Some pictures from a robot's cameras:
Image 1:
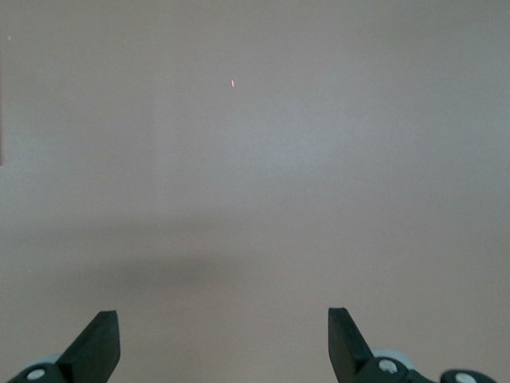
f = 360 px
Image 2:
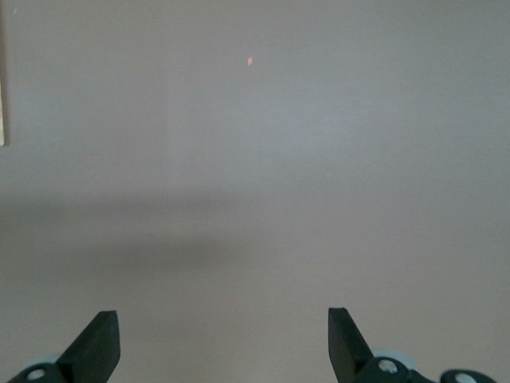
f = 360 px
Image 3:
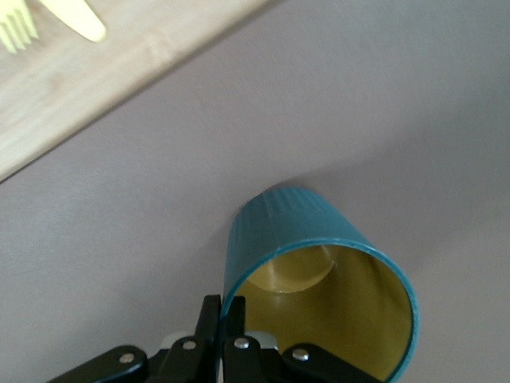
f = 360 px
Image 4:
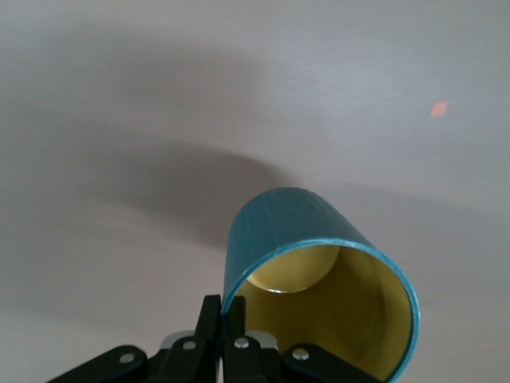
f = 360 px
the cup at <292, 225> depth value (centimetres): 15.4
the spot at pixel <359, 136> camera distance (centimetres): 27.4
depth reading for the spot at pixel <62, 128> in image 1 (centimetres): 60.8
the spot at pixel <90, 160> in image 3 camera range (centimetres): 22.7
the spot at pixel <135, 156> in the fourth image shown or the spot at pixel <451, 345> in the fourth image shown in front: spot at pixel <135, 156> in the fourth image shown
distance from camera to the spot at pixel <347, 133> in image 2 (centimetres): 59.9
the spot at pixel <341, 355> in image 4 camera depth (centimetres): 17.6
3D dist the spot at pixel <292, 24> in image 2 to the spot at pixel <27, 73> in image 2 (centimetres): 44.6
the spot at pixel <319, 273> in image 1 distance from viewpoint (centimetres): 64.5
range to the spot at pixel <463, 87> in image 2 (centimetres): 59.6
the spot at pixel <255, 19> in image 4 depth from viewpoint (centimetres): 25.0
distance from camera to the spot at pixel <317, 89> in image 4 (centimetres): 26.4
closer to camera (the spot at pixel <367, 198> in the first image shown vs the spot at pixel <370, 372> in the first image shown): spot at pixel <370, 372> in the first image shown
